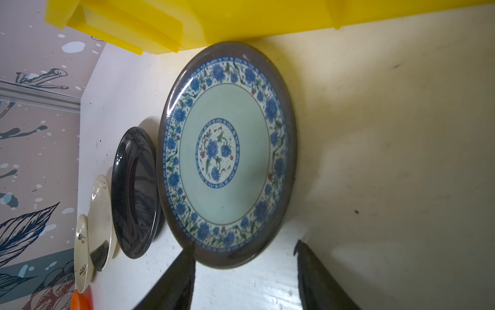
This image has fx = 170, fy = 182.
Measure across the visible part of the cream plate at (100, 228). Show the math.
True span ≈ 15.3 cm
Edge pixels: (99, 175), (104, 268)
Apparent span = sqrt((104 - 99)^2 + (268 - 175)^2) = 93 px
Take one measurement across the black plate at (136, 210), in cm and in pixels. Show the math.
True span ≈ 14.5 cm
Edge pixels: (128, 129), (140, 256)
Apparent span = sqrt((140 - 128)^2 + (256 - 129)^2) = 128 px
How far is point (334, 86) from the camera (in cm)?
9.2
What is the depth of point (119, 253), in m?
0.288
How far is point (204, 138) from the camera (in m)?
0.157
